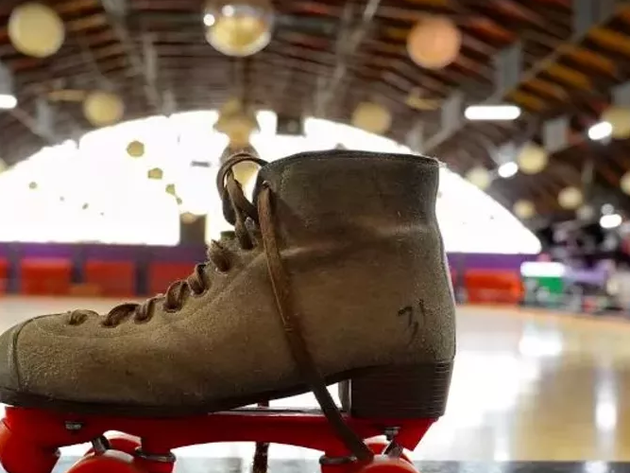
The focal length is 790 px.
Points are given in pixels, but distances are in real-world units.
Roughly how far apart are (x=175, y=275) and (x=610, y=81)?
12.0m

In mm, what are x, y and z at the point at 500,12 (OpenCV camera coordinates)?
(2680, -3249, 11599)

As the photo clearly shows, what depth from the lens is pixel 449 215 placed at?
109 cm

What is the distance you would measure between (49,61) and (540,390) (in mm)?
13387

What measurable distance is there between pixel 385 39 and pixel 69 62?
638cm

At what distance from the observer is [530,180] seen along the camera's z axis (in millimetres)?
20072

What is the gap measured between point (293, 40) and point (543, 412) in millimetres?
12094

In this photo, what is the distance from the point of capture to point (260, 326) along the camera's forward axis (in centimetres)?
95

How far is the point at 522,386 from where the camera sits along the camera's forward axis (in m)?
4.58

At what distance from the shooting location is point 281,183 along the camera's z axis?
3.21 feet

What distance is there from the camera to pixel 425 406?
0.98 m

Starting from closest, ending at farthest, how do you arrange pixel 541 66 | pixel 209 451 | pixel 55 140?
pixel 209 451 < pixel 541 66 < pixel 55 140

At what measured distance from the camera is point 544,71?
13198 mm

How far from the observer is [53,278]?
17950 mm

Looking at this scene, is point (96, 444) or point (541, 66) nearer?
point (96, 444)

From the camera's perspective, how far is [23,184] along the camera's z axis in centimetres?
1685

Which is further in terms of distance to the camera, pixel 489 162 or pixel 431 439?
pixel 489 162

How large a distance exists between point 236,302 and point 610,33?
11079mm

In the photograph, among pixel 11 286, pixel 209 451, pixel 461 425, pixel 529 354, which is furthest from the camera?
pixel 11 286

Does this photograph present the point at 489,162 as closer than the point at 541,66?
No

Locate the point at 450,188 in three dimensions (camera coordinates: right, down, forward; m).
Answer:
(0.22, -0.08, 1.31)

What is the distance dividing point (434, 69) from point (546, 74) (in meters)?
2.38

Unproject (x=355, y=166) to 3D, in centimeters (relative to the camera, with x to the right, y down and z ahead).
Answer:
(5, -9, 98)
